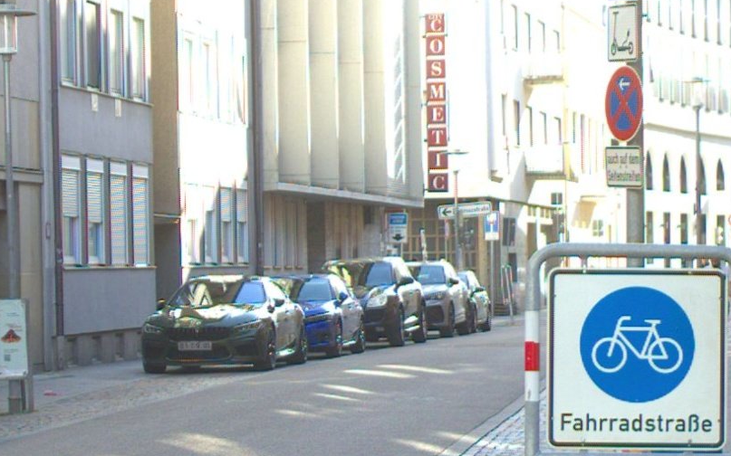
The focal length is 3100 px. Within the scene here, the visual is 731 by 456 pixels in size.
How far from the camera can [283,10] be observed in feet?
202

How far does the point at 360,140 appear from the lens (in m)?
68.7

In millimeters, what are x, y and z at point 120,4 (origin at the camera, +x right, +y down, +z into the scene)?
(-3812, -3443, 48171)

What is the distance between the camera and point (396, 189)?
72822mm

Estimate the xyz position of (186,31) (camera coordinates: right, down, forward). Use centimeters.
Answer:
(-315, -343, 5448)

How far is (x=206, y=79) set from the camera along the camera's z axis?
179ft

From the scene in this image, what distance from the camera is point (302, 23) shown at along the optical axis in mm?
61706

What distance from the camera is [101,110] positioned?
46.6 meters

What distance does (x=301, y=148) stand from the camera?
61.7 meters

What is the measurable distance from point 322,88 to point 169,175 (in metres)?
14.5

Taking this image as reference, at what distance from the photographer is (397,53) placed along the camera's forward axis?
7594cm

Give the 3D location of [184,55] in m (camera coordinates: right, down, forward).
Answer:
(-3.18, -3.00, 54.41)

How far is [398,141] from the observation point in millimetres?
75905
